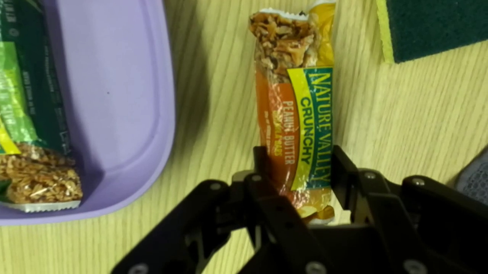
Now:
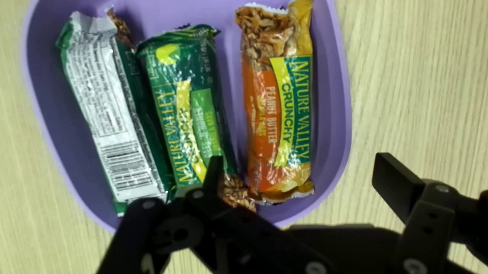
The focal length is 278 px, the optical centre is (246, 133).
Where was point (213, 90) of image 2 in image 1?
[19, 45]
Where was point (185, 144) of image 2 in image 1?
out of view
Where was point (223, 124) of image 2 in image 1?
[39, 89]
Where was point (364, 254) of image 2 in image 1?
on the gripper
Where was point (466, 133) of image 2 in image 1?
hidden
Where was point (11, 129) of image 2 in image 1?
out of view
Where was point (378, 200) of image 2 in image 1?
hidden
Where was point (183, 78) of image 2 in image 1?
out of view
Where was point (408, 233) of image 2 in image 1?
on the gripper
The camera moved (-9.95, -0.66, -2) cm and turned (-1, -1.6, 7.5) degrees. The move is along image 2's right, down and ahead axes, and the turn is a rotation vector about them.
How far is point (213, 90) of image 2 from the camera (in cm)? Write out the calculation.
In image 1: (19, 45)
Lens distortion: small
Corrected for the turn = (19, 45) rotated by (1, 1.6, -7.5) degrees = (21, 71)
Parallax in x = 21 - 213 = -192 px
Pixels from centre = 21 - 246 = -225 px
Depth = (focal length × move right - pixels from centre × move ahead) / parallax = (278 × (-9.95) - (-225) × (-2)) / (-192) = (-2766.1 - 450) / (-192) = -3216.1 / (-192) = 16.8 cm
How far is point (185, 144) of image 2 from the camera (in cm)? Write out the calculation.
In image 1: out of view, so can't triangulate
Depth by eye ≈ 17.2 cm
